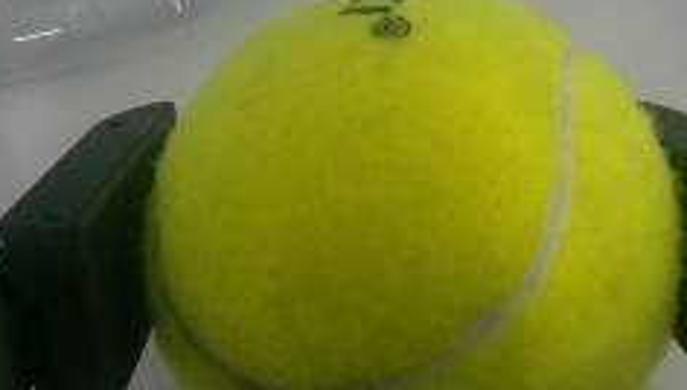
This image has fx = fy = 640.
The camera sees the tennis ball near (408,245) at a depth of 6 centimetres.
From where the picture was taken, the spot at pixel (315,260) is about 6 centimetres away.
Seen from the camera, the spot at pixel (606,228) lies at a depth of 7 centimetres.
